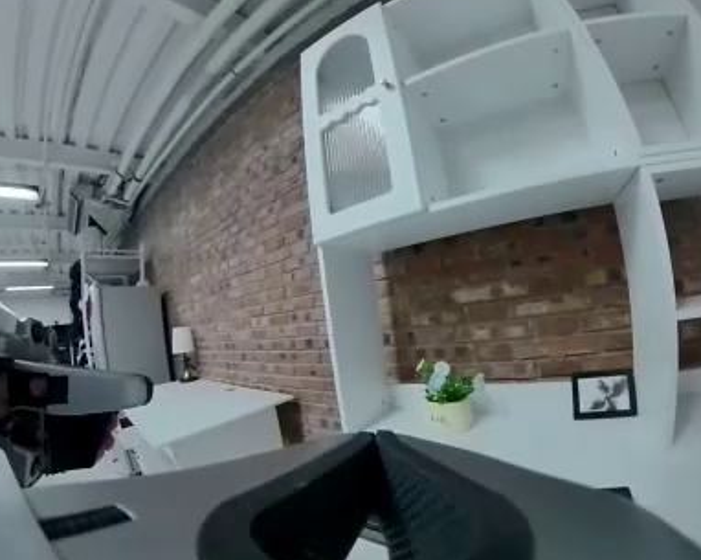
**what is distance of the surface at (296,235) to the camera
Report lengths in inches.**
48 in

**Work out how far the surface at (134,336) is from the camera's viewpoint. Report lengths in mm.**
1951 mm

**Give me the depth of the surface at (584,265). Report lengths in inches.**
23 in

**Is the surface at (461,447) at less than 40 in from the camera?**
Yes

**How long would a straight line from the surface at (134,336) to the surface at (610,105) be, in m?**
2.85 m

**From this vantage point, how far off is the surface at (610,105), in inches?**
13 in

